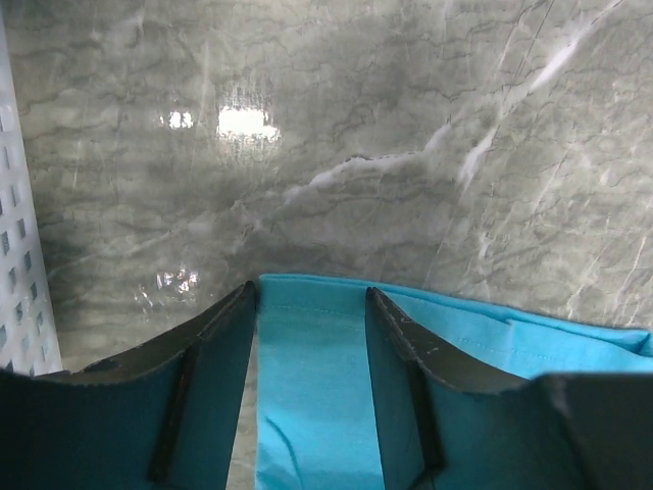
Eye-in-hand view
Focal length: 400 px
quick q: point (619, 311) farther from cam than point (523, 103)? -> Yes.
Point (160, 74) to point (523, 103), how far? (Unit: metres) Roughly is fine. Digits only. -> 0.12
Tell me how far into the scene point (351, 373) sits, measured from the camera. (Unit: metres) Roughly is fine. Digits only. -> 0.16
